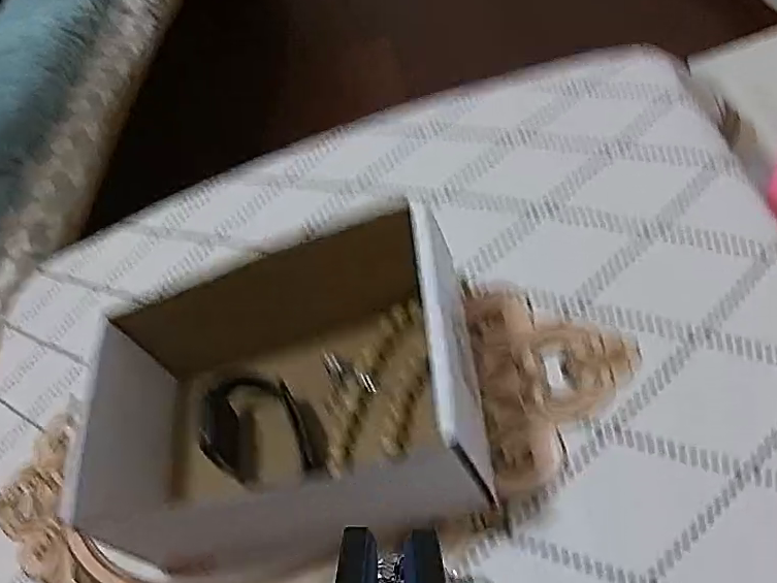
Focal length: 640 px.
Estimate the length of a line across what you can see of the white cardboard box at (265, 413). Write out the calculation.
Actual span ≈ 14.6 cm
Opposite edges: (221, 273), (313, 563)
Span in pixels = √((313 − 221)² + (563 − 273)²) = 304 px
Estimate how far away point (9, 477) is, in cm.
39.1
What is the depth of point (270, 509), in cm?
24.3
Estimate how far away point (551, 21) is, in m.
1.166
